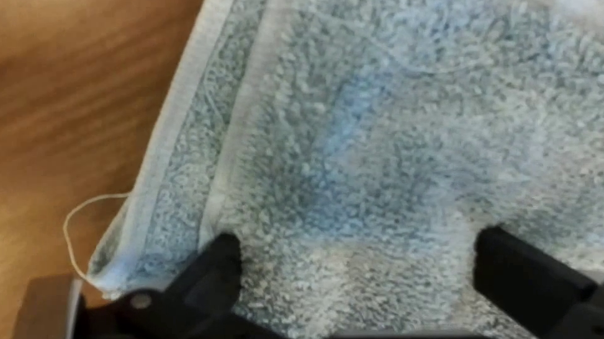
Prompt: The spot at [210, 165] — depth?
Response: Approximately 138 millimetres.

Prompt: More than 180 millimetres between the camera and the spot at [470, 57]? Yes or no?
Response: no

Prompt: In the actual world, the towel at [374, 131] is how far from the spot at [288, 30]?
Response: Around 38 millimetres.

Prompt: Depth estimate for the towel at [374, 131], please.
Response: 137 millimetres from the camera.

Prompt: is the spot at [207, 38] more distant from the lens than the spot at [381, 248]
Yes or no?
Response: no

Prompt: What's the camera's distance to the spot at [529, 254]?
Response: It's 129 millimetres away.

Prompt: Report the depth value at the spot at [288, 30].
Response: The depth is 128 millimetres.

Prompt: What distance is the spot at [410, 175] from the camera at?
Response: 141 millimetres or so.

